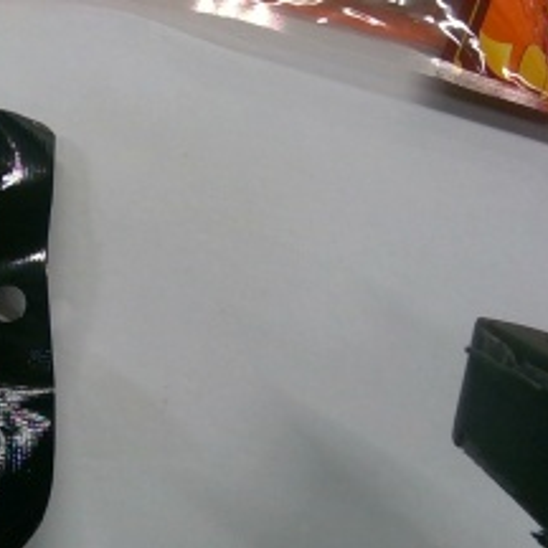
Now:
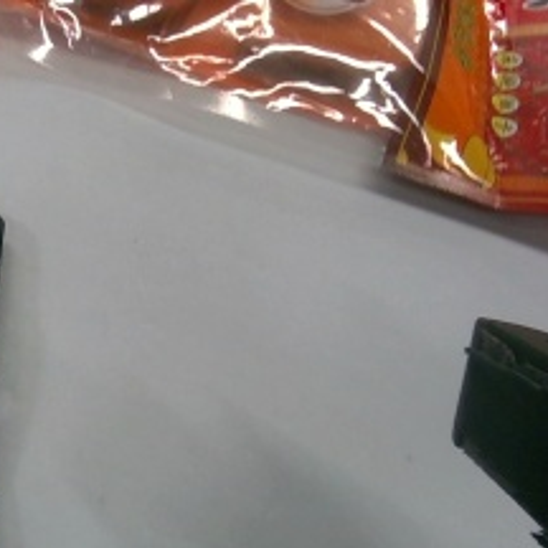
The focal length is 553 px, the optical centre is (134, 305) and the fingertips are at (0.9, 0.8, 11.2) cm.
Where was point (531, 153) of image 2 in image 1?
out of view
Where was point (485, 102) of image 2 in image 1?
[542, 12]
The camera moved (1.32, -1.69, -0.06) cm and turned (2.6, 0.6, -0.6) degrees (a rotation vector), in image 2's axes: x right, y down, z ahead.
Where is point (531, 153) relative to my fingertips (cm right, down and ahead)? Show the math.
Match in image 1: out of view, so can't triangulate
Depth ≈ 16.5 cm
Right of the camera ≈ 12.0 cm
Down from the camera ≈ -4.6 cm
Offset = (right, down, depth) − fingertips = (12.0, -4.6, 16.5) − (0.9, 0.8, 11.2) = (11.1, -5.4, 5.3) cm
Between the fingers? no
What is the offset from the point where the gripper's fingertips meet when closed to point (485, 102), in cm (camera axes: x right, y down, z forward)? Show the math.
Match in image 1: (542, 12)
Lens distortion: small
With the camera's turn undone = (542, 12) rotated by (-2.6, -0.6, 0.6) degrees = (527, 50)
Disparity in y = 50 − 102 = -52 px
Pixels from centre = 50 − 305 = -255 px
Depth = (focal length × move down − pixels from centre × move ahead) ÷ disparity = (553 × (-1.69) − (-255) × (-0.06)) ÷ (-52) = (-934.57 − 15.3) ÷ (-52) = -949.87 ÷ (-52) = 18.3 cm
Right of the camera ≈ 11.8 cm
Down from the camera ≈ -6.8 cm
Offset = (right, down, depth) − fingertips = (11.8, -6.8, 18.3) − (0.9, 0.8, 11.2) = (10.9, -7.6, 7.1) cm
Between the fingers? no
